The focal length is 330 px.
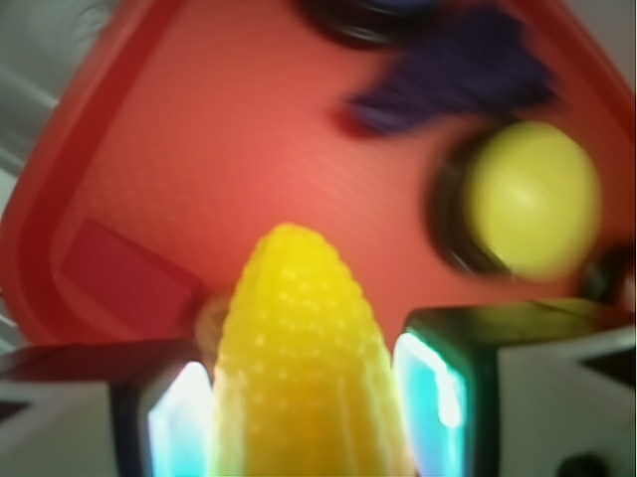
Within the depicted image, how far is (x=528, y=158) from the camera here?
141mm

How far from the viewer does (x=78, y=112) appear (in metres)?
0.124

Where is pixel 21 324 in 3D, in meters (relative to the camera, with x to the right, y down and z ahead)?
(-0.125, 0.036, 0.136)

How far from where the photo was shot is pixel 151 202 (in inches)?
5.85

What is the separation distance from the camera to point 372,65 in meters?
0.155

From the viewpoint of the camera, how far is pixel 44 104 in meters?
0.138

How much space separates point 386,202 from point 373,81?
0.190 feet

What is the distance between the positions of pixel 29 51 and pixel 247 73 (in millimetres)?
101

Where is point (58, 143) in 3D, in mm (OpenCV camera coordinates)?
(-98, -40, 125)

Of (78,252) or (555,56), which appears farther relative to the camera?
(555,56)

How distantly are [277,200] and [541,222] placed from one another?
0.123 metres

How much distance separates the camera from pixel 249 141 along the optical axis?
152mm

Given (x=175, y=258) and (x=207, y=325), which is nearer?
(x=207, y=325)

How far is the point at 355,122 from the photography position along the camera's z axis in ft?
0.517

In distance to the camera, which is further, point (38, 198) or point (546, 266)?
point (546, 266)

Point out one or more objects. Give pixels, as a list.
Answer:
- toy corn cob (304,369)

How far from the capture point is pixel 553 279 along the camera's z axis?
190 mm

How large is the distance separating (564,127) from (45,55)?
27.3 cm
